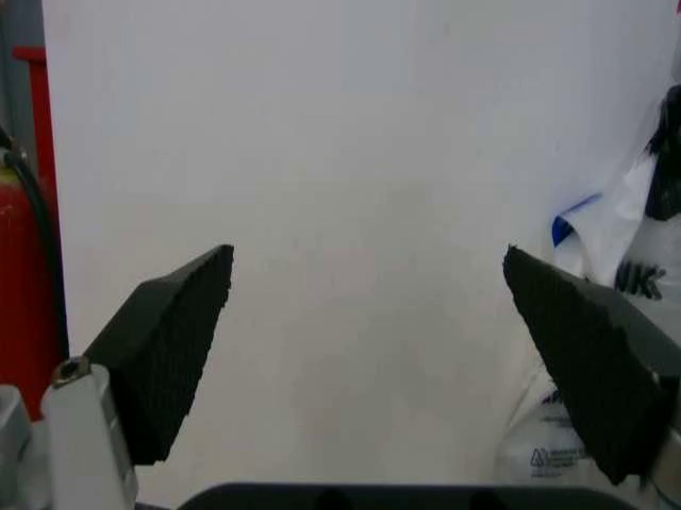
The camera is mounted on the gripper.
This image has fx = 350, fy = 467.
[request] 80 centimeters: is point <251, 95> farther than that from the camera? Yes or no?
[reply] No.
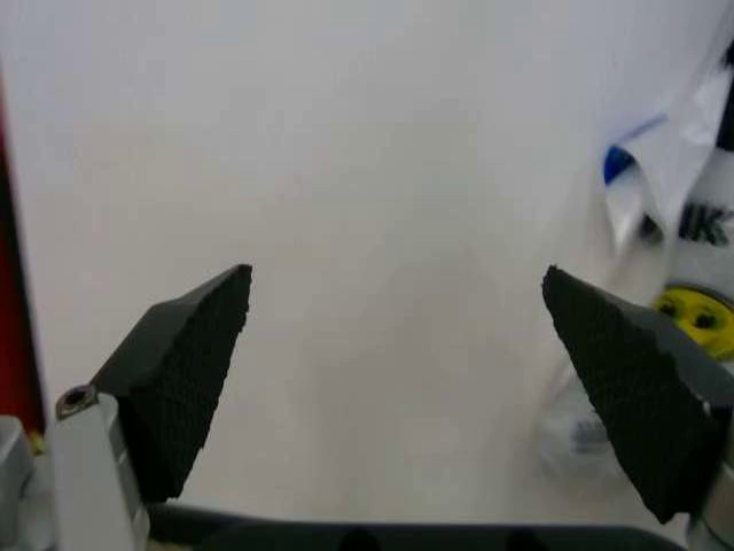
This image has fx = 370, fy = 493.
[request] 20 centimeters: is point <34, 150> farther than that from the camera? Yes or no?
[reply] Yes.
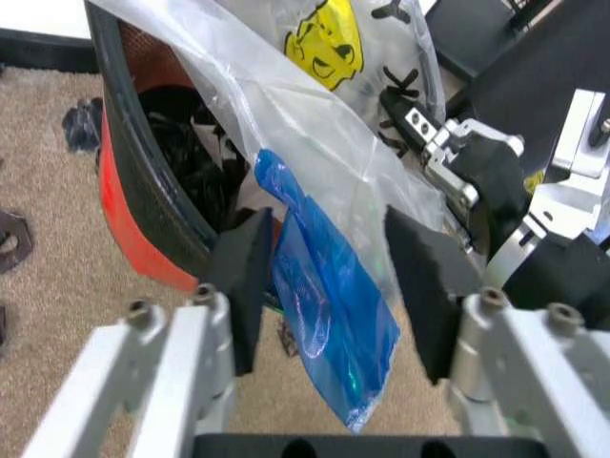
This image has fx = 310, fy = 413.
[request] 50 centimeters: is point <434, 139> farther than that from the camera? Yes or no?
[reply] No.
